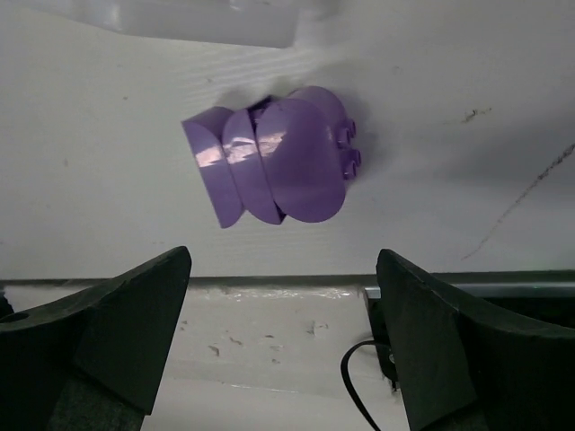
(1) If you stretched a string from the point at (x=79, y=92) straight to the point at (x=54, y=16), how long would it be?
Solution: 43 mm
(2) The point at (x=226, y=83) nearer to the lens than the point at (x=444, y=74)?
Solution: no
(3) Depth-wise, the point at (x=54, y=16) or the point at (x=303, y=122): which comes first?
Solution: the point at (x=303, y=122)
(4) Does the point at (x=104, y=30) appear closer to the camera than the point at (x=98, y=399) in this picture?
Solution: no
